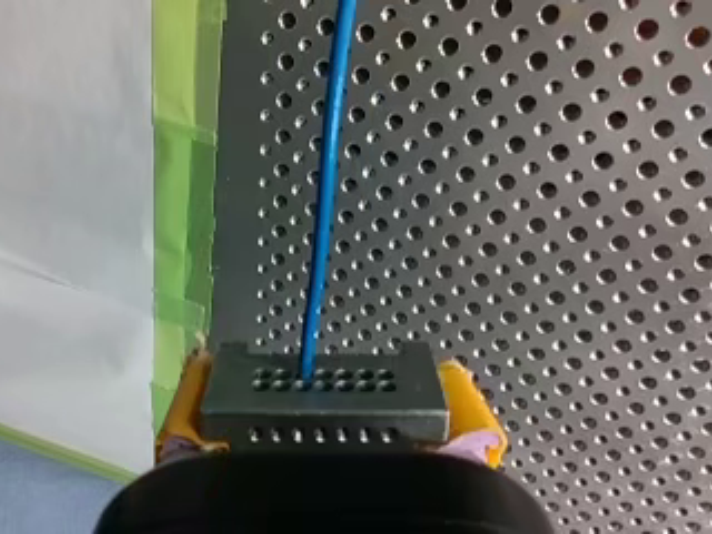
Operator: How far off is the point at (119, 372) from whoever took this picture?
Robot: Around 0.517 meters.
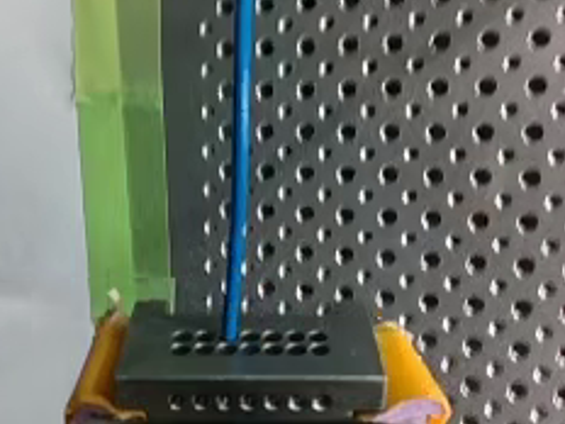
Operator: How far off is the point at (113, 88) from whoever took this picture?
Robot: Around 0.378 meters.
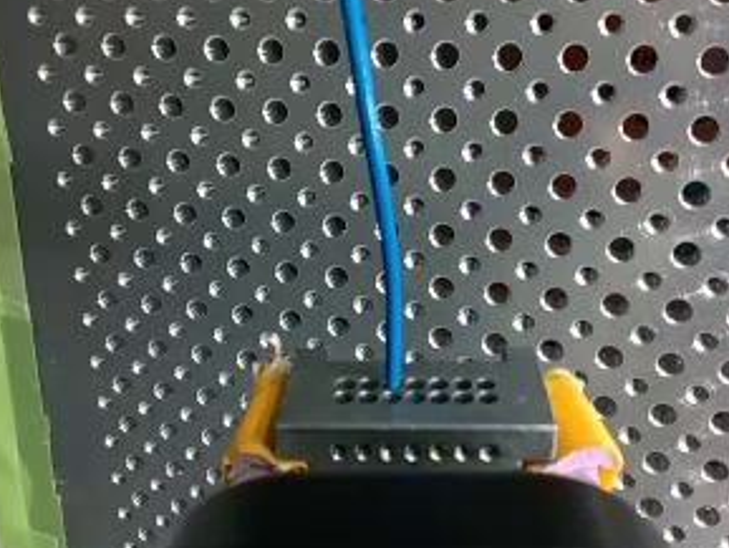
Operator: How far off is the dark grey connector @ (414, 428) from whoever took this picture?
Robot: Around 0.109 meters.
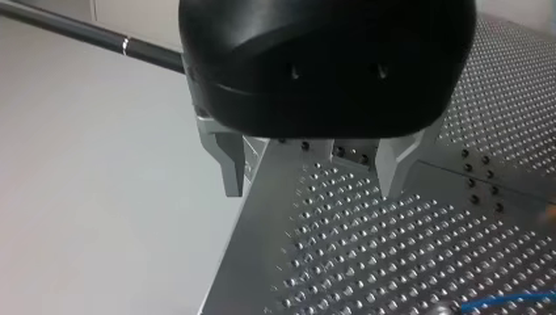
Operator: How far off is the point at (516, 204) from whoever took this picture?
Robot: Around 0.493 meters.
